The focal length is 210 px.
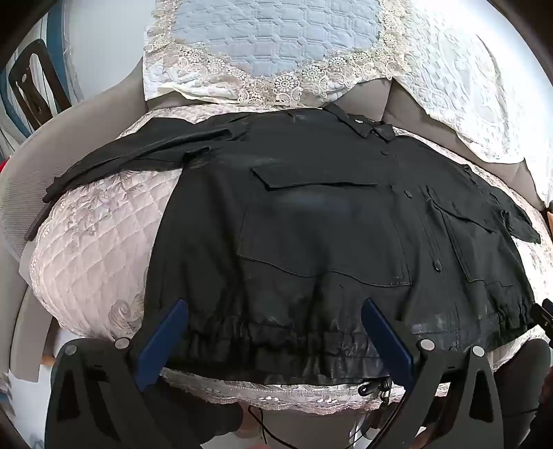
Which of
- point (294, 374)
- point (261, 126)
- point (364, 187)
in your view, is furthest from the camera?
point (261, 126)

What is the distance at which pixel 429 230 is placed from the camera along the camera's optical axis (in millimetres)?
203

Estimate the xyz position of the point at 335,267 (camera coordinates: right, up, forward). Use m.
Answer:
(0.047, -0.027, 0.155)

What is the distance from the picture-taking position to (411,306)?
0.453ft

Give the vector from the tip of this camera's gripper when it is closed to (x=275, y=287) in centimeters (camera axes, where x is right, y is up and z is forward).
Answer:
(0.1, -0.3, 1.3)

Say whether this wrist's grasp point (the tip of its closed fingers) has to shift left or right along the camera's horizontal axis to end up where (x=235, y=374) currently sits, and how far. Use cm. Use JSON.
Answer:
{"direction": "left", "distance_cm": 2.6}

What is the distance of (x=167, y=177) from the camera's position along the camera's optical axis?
244 millimetres

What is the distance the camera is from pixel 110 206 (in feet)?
0.648

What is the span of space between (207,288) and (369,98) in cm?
59.4

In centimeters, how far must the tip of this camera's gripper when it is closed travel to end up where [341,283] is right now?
5.3

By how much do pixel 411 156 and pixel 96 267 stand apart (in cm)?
53.0

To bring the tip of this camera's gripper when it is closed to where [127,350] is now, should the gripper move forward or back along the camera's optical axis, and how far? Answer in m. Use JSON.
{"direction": "back", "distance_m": 0.074}

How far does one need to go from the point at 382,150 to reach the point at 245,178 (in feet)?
0.906

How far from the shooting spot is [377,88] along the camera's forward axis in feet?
1.381

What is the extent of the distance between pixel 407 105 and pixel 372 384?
0.642 m

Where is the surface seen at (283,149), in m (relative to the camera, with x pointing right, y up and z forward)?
(0.013, 0.118, 0.281)

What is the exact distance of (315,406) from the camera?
131 mm

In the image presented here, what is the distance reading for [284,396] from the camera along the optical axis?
128 millimetres

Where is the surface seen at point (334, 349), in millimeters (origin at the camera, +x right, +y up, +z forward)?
(40, -78, 121)

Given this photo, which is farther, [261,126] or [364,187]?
[261,126]

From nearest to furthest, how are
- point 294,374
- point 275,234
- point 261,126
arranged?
point 294,374, point 275,234, point 261,126

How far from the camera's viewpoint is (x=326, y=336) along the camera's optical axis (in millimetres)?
125

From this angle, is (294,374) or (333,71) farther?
(333,71)

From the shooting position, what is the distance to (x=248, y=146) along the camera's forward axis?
10.90 inches

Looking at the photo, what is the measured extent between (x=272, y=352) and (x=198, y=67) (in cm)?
58.9

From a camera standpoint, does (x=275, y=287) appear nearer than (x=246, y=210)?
Yes

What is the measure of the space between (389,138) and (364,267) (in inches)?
14.54
